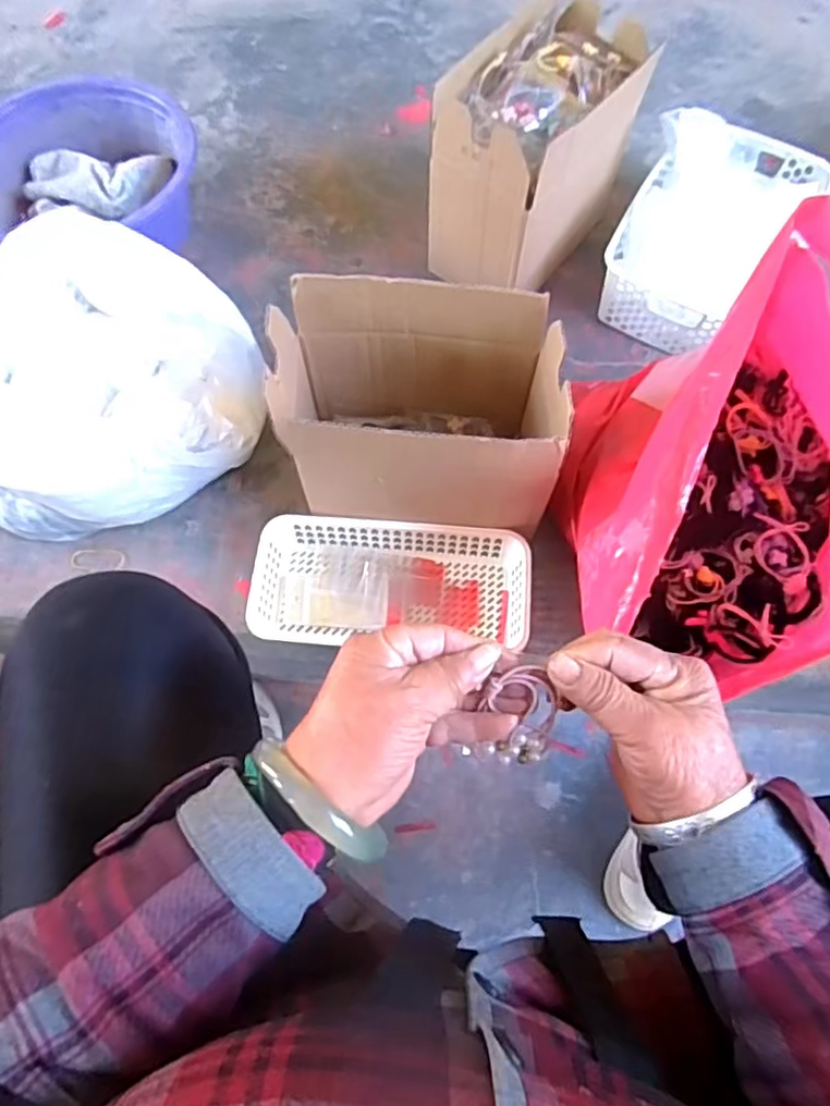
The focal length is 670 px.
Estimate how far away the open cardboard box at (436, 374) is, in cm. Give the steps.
Opposite edges: (267, 405), (572, 405)
True size: about 28.2 cm
Size in pixels = 572 - 267 = 305 px
Distance = focal length * true size / size in pixels = 670 * 28.2 / 305 = 61.9 cm
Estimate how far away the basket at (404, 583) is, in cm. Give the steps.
Opposite edges: (251, 576), (530, 594)
True size: about 28.1 cm
Size in pixels = sqrt((530 - 251)^2 + (594 - 576)^2) = 280 px
Distance = focal length * true size / size in pixels = 670 * 28.1 / 280 = 67.2 cm
